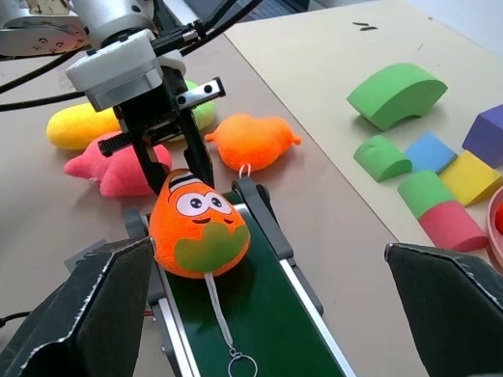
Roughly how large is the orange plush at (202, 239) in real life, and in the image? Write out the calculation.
Real span ≈ 6.3 cm
Endpoints: (156, 203), (235, 265)
Apparent span = √((235 - 156)² + (265 - 203)²) = 100 px
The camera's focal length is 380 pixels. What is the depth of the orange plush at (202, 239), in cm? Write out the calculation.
Depth = focal length · real span / apparent span = 380 · 6.3 / 100 = 23.9 cm
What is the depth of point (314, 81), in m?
0.570
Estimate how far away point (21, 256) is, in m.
0.355
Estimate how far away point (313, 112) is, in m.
0.515
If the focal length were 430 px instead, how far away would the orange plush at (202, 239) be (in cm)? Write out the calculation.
Depth = focal length · real span / apparent span = 430 · 6.3 / 100 = 27.1 cm
